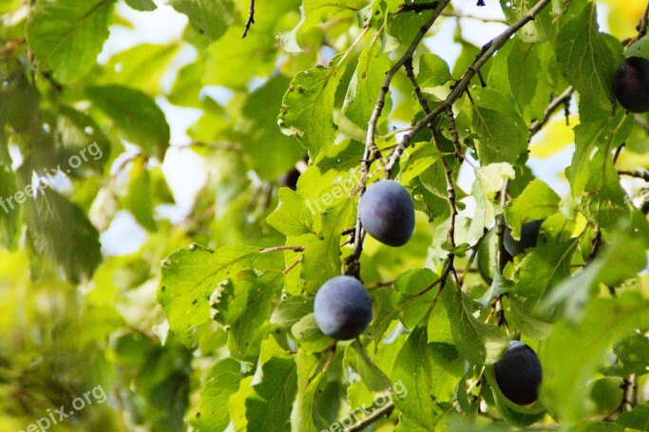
[request] please estimate depth for the green leaf at pixel x=587, y=59
(in inches)
[reply] roughly 31.1 inches
[request] how wide is the green leaf at pixel x=587, y=59, more than 2 inches? Yes or no?
[reply] no
[request] Measure the width of the plum at pixel x=388, y=213 from the image. (in inches)
[reply] roughly 1.4 inches
[request] Would the serrated leaf at pixel x=198, y=282 go between two walls 2.6 inches apart? Yes or no?
[reply] yes
